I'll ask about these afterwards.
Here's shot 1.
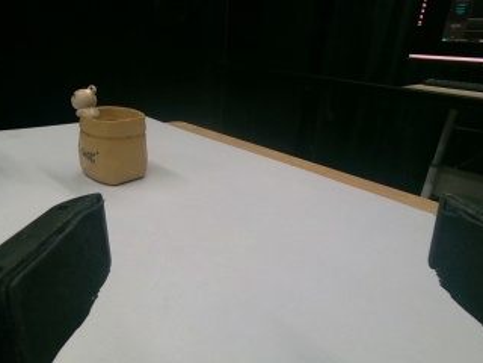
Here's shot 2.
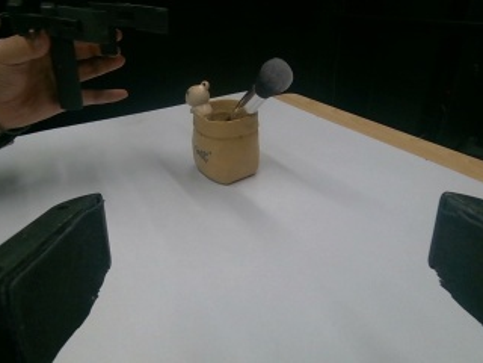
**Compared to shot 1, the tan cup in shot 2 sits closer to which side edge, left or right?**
Right.

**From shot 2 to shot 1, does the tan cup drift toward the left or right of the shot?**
Left.

